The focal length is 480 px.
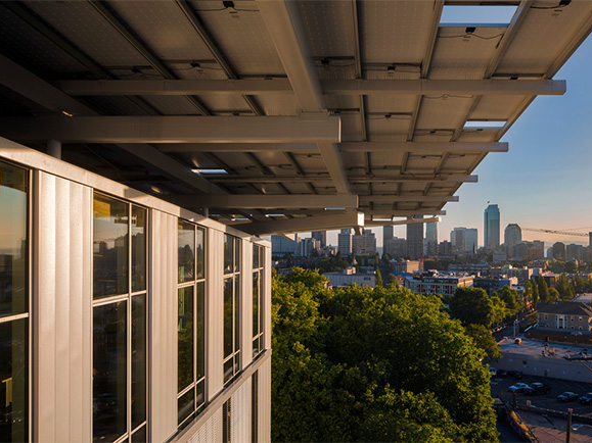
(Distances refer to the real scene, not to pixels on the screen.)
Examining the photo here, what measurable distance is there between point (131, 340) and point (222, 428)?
5.10 meters

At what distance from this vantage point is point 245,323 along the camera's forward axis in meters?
13.0

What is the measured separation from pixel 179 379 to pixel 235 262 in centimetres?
429

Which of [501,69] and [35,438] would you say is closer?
[35,438]

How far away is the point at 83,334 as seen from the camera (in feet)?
17.2

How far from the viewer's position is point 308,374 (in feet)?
67.9

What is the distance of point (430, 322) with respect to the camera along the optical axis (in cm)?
2222

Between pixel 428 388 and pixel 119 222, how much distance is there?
59.9 ft

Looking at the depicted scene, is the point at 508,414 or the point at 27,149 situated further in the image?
the point at 508,414

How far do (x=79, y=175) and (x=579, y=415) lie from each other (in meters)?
50.6

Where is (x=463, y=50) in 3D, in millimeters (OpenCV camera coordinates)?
(1754, -1793, 5065)

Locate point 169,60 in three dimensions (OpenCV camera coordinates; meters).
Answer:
(-1.38, -1.75, 5.18)

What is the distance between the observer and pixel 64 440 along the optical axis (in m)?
4.90

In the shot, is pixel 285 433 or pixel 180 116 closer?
pixel 180 116

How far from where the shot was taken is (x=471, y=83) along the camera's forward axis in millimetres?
5861

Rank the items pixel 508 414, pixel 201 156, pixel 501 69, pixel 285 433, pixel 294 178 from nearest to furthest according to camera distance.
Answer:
pixel 501 69
pixel 201 156
pixel 294 178
pixel 285 433
pixel 508 414

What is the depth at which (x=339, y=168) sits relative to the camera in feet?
27.3

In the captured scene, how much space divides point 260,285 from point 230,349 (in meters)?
3.78

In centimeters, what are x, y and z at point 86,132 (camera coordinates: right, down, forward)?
(-261, -111, 588)

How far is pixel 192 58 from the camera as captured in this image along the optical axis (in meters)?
5.13

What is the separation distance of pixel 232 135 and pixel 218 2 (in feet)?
6.11

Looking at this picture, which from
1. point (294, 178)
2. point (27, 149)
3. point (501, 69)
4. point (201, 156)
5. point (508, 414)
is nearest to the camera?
point (27, 149)

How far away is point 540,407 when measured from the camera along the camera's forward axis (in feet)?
152
